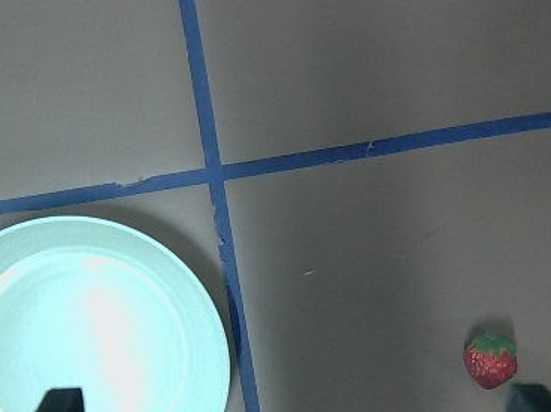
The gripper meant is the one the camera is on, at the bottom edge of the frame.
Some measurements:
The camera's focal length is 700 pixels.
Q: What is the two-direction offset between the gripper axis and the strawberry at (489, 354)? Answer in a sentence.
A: To center the strawberry at (489, 354) on the tool axis, the gripper moves 136 millimetres to the right and 92 millimetres down.
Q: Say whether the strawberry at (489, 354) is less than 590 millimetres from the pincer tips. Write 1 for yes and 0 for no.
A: 1
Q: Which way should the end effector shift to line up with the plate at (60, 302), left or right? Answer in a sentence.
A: Relative to the end effector, the plate at (60, 302) falls on the left.
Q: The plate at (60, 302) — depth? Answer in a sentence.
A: Along the camera's viewing axis, the plate at (60, 302) is 456 millimetres out.
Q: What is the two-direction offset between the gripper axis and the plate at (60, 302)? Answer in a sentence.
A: The alignment correction needed for the plate at (60, 302) in the gripper's own frame is 137 millimetres to the left and 65 millimetres down.
